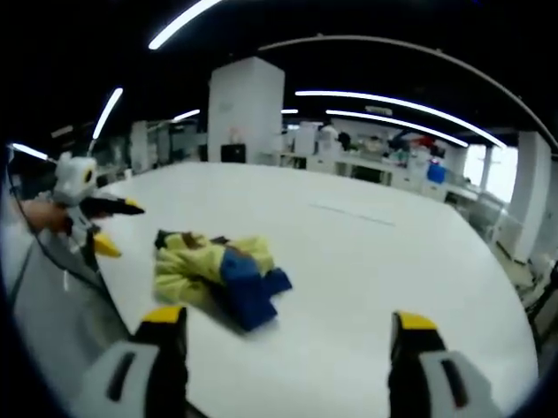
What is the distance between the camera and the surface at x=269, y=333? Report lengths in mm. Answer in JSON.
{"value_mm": 181}
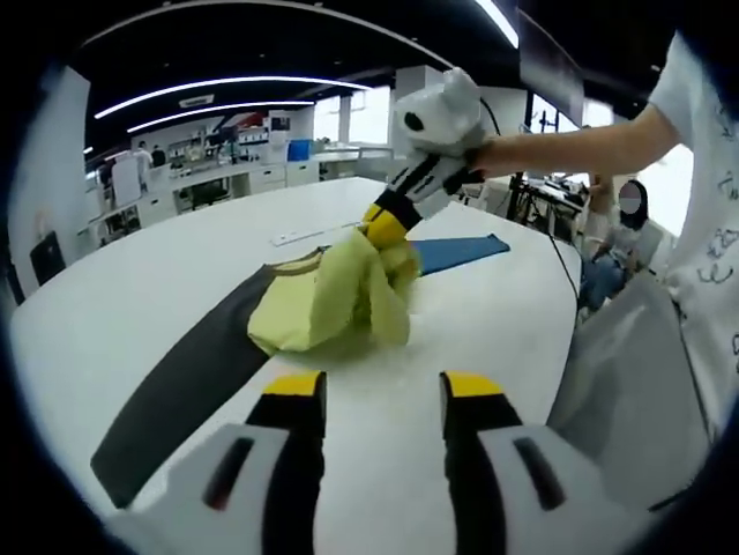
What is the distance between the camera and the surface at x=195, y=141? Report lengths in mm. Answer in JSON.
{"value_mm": 4002}
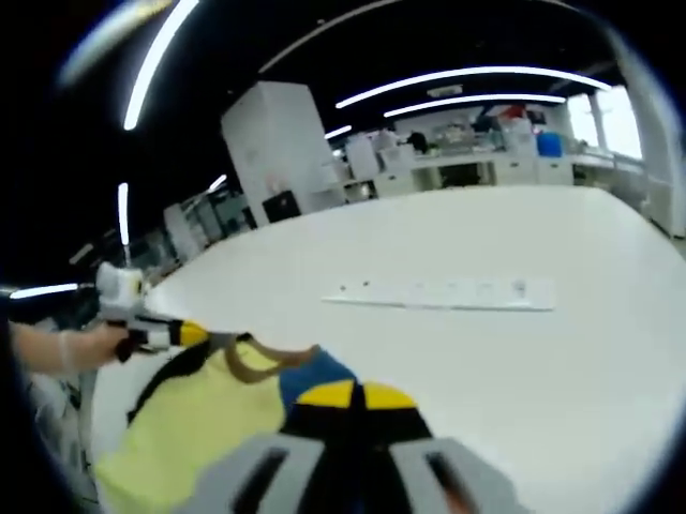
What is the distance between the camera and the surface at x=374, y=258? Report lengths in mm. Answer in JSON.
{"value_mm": 390}
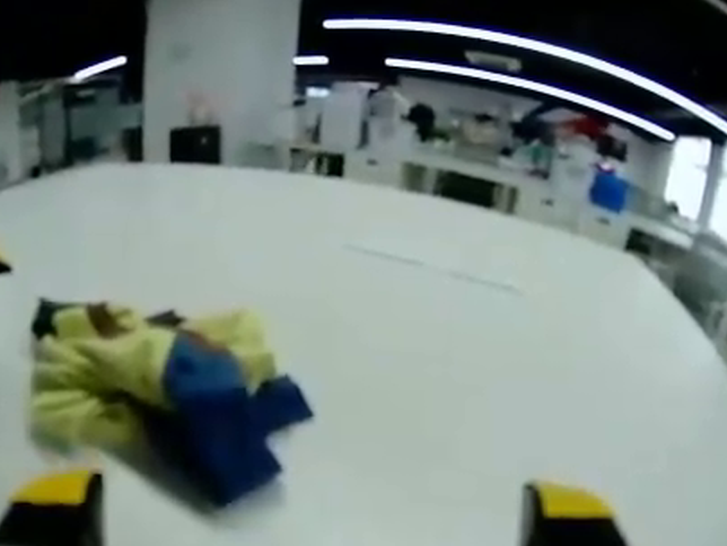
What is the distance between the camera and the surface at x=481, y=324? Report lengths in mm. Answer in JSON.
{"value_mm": 421}
